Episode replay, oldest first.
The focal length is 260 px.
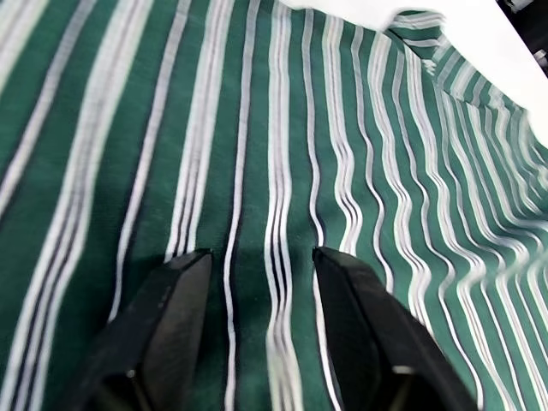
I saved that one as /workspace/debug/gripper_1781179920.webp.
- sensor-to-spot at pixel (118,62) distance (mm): 106
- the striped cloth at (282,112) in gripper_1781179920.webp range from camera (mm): 142
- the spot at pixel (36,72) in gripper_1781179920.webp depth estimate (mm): 92
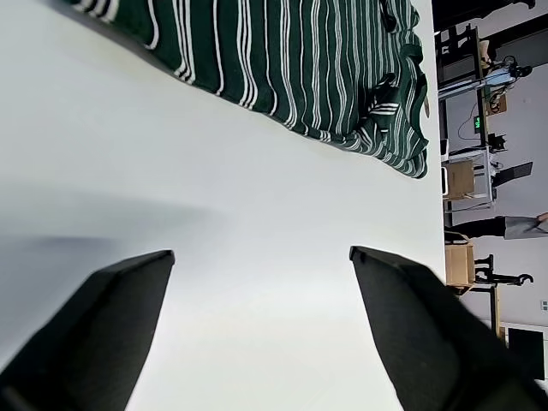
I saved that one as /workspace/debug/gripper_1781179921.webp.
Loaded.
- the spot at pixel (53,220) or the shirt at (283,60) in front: spot at pixel (53,220)
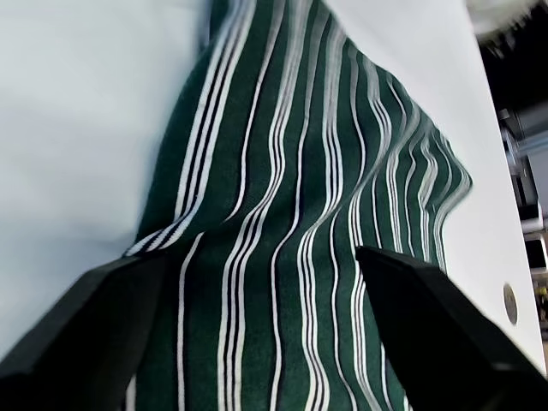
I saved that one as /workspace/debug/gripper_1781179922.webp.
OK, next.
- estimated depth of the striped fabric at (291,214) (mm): 130
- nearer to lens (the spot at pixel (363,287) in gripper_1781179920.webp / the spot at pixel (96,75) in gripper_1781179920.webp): spot at pixel (363,287) in gripper_1781179920.webp
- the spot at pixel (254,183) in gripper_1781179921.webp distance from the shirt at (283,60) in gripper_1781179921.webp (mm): 85
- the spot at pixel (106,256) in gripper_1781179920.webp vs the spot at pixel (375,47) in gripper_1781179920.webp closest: spot at pixel (106,256) in gripper_1781179920.webp
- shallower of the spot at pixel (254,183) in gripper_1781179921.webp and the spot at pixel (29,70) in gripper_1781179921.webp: spot at pixel (29,70) in gripper_1781179921.webp
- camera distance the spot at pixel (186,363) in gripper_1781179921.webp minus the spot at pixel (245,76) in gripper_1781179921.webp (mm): -20
